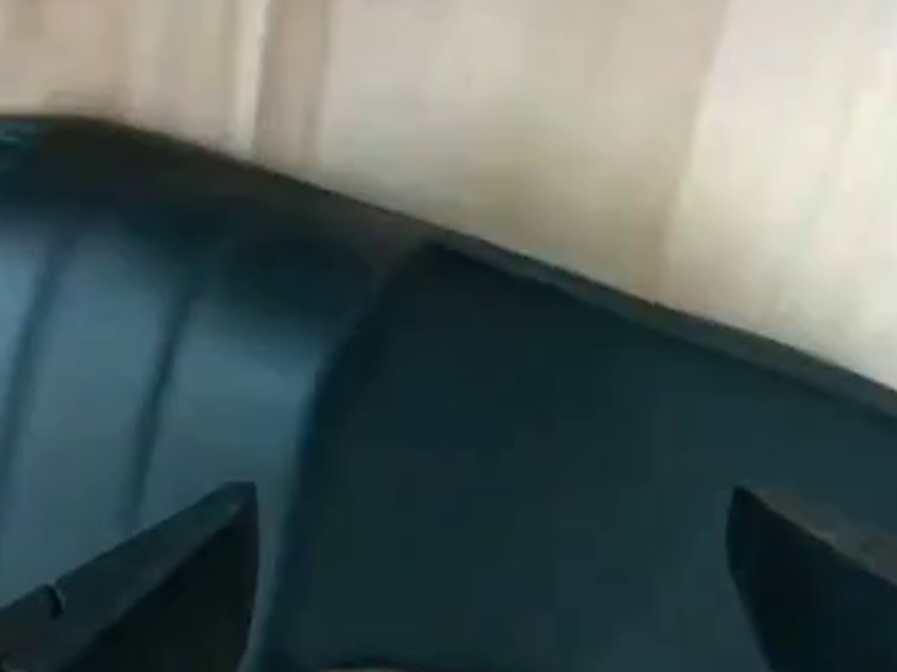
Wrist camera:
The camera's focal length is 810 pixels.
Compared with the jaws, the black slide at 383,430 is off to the left.
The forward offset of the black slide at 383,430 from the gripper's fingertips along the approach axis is 0.045 meters.
